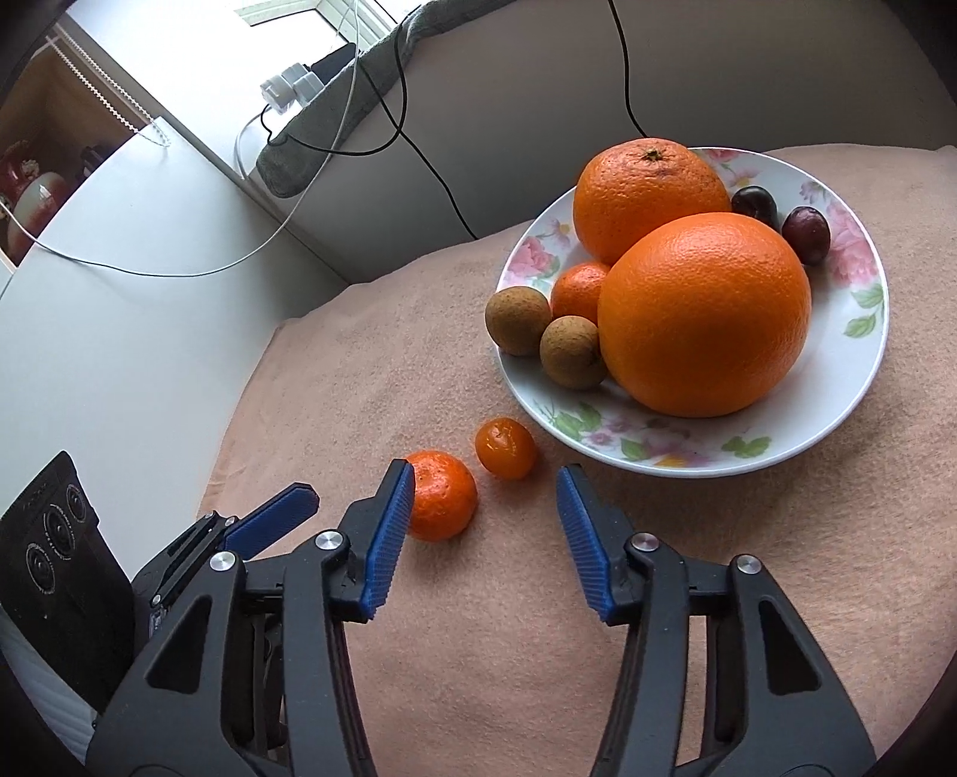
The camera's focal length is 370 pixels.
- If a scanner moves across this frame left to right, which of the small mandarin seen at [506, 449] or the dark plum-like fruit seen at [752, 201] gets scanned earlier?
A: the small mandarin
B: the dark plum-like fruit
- A
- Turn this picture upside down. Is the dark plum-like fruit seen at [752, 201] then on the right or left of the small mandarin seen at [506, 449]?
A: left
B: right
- A
